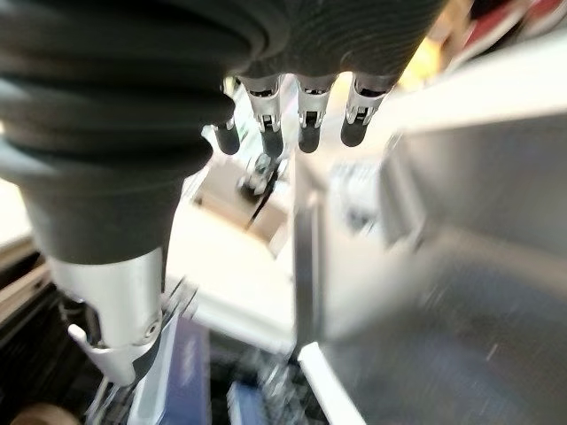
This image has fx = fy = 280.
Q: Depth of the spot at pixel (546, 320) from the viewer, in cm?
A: Roughly 23.8 centimeters from the viewpoint.
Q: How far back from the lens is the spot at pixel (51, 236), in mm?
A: Estimated at 65 millimeters.
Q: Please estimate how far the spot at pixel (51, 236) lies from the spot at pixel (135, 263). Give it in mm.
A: About 20 millimeters apart.
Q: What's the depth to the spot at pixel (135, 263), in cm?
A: About 7.7 centimeters.
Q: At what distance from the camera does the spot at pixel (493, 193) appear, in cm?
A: 28.5 centimeters.
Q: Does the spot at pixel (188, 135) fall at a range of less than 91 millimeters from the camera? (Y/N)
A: Y
